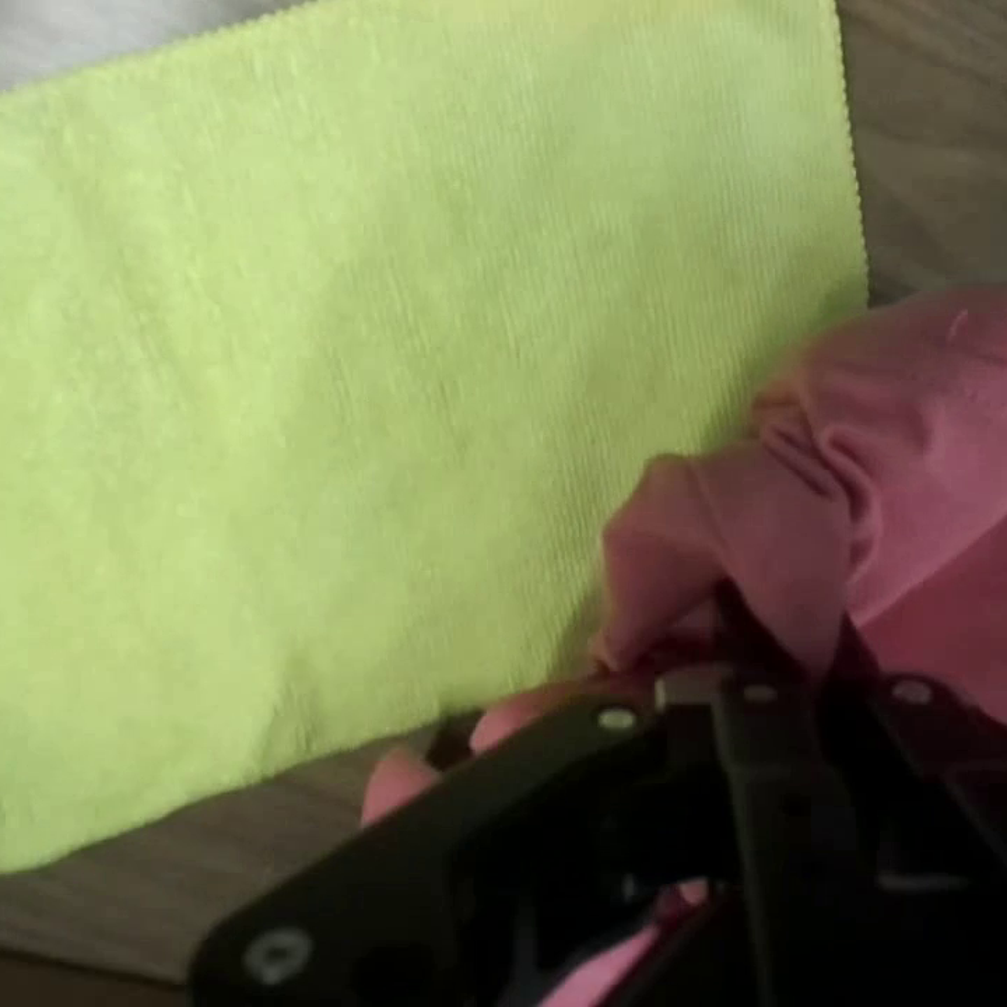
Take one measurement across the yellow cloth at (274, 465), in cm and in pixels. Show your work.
Real size ≈ 15.8 cm
Opposite edges: (154, 53), (355, 742)
Apparent size = √((355 − 154)² + (742 − 53)²) = 718 px
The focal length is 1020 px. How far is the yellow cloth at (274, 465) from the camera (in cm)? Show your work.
Depth = focal length × real size ÷ apparent size = 1020 × 15.8 ÷ 718 = 22.4 cm
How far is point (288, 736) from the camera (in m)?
0.246
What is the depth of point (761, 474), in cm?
17.2
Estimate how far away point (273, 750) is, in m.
0.247
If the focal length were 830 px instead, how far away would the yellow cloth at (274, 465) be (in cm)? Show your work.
Depth = focal length × real size ÷ apparent size = 830 × 15.8 ÷ 718 = 18.3 cm
